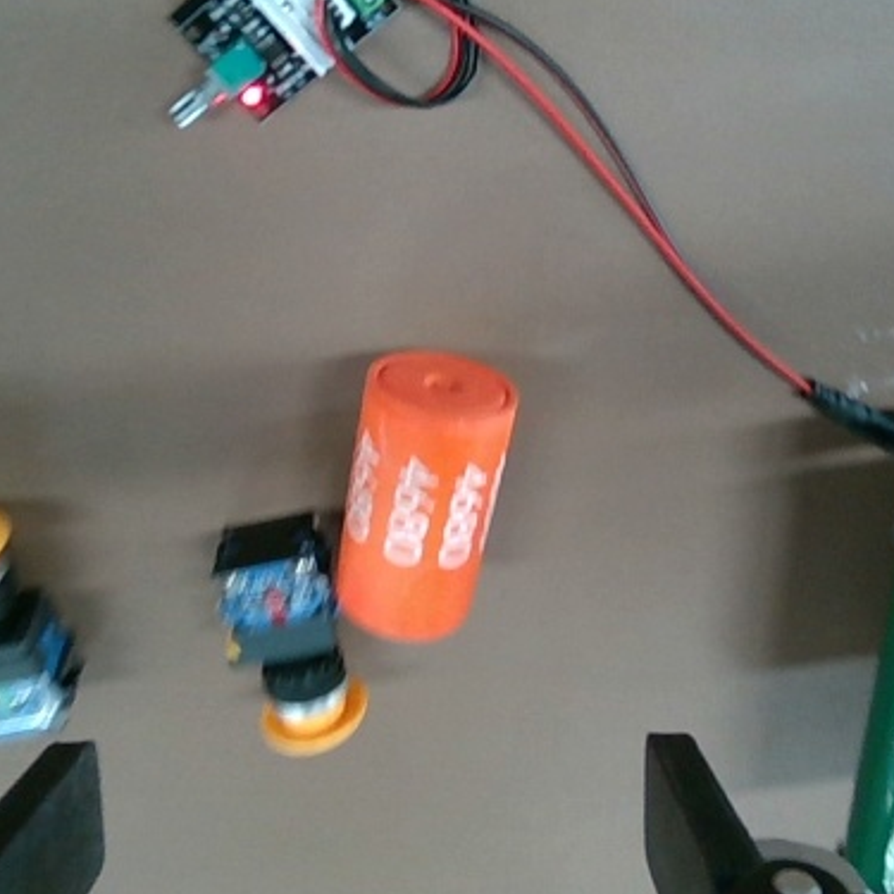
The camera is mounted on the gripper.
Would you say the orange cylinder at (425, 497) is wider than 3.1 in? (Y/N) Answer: N
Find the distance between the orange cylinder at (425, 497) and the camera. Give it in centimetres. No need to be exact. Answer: approx. 27 cm
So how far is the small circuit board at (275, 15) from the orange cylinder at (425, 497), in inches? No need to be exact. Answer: approx. 5 in
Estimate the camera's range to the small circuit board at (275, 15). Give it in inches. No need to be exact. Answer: approx. 9 in
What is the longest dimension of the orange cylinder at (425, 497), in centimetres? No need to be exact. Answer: approx. 9 cm
